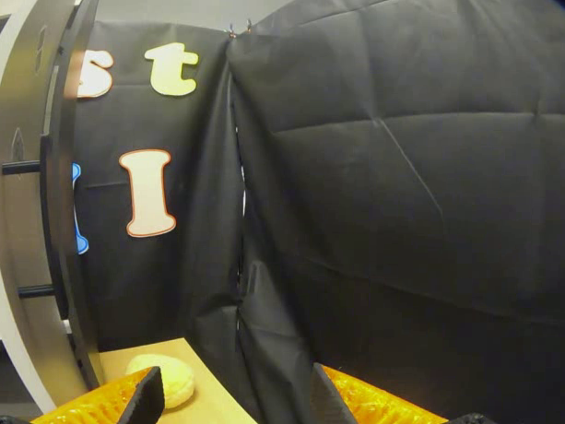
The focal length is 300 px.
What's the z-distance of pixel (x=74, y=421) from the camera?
~5.9cm
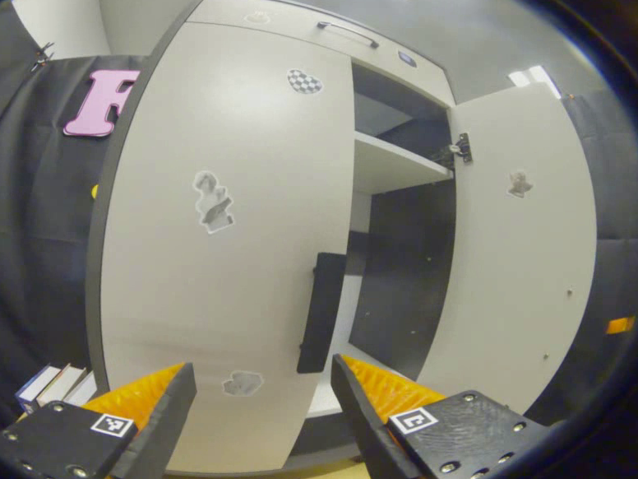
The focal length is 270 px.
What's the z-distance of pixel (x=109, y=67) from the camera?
~53.1cm
